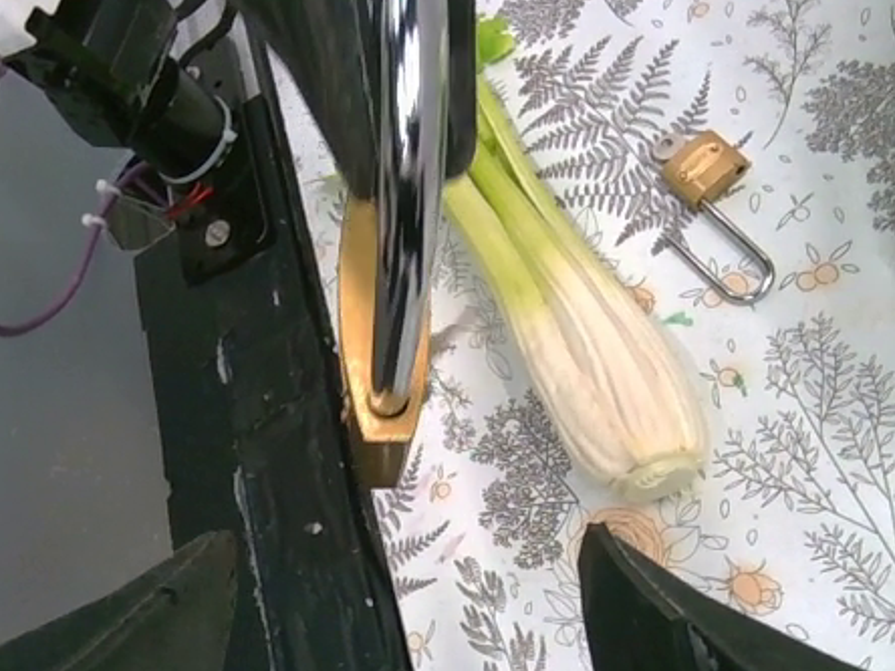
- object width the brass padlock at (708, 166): 1.2 inches.
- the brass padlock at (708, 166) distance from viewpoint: 14.0 inches.
